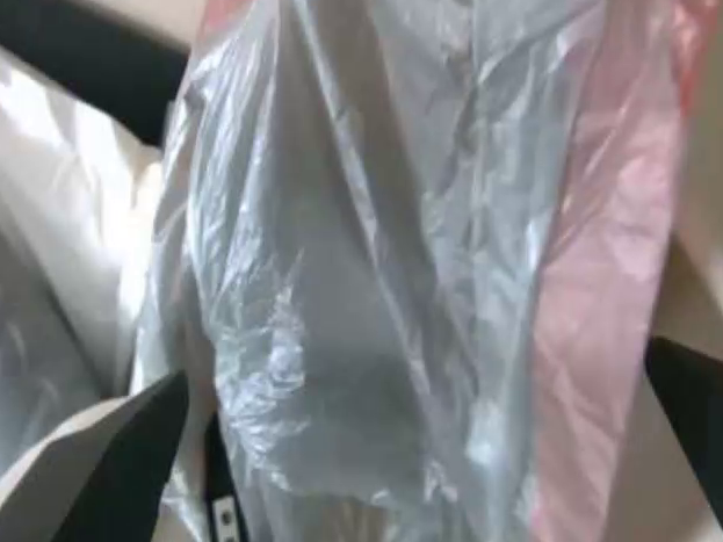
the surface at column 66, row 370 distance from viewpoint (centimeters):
64.4
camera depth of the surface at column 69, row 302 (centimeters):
69.3
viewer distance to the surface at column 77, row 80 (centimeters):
71.4
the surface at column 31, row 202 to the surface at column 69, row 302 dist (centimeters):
9.6
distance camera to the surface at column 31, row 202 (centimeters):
67.1
